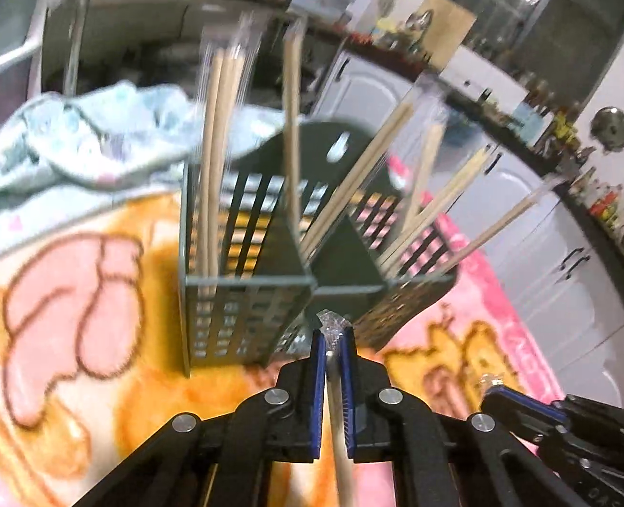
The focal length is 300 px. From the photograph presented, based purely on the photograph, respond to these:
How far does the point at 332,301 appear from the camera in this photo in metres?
0.163

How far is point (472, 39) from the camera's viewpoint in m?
1.243

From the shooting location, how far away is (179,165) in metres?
0.291

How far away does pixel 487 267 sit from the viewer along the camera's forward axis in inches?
18.37

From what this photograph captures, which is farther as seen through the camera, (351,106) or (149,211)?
(351,106)

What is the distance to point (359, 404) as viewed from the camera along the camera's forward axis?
0.073 metres

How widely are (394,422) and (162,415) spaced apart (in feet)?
0.558

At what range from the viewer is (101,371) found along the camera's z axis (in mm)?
161

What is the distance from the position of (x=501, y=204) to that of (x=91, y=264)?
1496mm

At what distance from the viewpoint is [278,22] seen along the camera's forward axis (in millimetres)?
1133

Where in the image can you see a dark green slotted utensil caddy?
(252, 300)

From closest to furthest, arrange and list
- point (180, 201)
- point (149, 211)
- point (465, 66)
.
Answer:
point (149, 211), point (180, 201), point (465, 66)

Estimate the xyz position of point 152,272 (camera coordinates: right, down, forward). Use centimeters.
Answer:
(-14.0, 1.5, 23.2)

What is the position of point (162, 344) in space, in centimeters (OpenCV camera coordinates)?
(-11.4, 6.7, 19.6)

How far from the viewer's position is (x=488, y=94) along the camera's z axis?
134.4 cm

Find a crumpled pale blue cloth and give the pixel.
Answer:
(64, 147)

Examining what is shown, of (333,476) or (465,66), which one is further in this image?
(465,66)

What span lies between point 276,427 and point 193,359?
0.461ft

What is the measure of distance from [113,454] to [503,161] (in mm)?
1492
